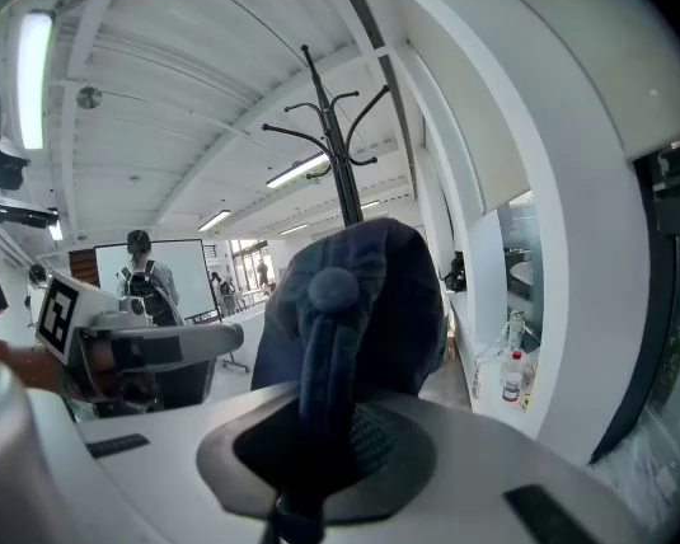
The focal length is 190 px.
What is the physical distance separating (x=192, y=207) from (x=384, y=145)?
394.5 cm

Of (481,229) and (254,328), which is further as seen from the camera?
(254,328)

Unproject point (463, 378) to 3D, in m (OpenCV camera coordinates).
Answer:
(1.024, 0.834, 1.309)

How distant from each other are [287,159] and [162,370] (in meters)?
3.442

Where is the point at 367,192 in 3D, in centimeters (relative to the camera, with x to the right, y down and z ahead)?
(70.9, -196.4, 462.7)

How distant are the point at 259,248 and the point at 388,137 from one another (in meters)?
3.476

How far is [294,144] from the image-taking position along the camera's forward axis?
8.312 ft

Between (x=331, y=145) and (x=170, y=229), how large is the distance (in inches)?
201.04

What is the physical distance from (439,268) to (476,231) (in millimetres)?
1915

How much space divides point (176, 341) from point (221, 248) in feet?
16.160

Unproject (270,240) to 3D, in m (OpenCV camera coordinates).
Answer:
(-1.691, -0.781, 4.476)

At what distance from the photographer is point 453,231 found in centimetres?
253.6

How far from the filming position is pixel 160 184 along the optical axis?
222.0cm

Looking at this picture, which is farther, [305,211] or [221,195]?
[305,211]

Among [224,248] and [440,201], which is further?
[224,248]

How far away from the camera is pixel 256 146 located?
2.290 meters

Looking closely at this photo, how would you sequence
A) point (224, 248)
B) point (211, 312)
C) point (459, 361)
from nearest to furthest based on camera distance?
1. point (459, 361)
2. point (211, 312)
3. point (224, 248)

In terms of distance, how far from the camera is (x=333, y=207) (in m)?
4.293

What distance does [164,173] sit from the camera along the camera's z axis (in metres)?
2.029

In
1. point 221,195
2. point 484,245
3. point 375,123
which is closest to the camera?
point 484,245

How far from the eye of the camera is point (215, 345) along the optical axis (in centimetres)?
12.2

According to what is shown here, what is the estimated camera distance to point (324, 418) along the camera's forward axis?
2.76 inches

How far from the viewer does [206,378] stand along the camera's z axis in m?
0.138
